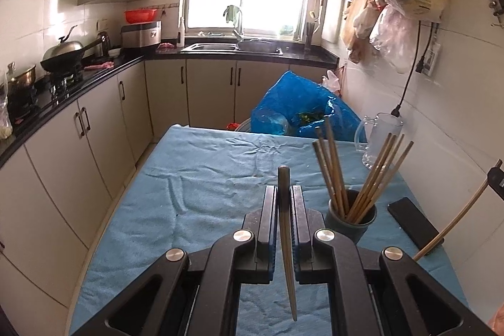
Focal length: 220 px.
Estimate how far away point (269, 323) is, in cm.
22.8
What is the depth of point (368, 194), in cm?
34.6
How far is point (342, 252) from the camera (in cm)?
6.9
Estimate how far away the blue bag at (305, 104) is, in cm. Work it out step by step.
Physical size ≈ 38.3 cm
Opposite edges: (260, 101), (351, 108)
Size in pixels = √((351 − 260)² + (108 − 101)²) = 91 px
Distance from the camera = focal length × physical size / size in pixels = 220 × 38.3 / 91 = 92.6 cm
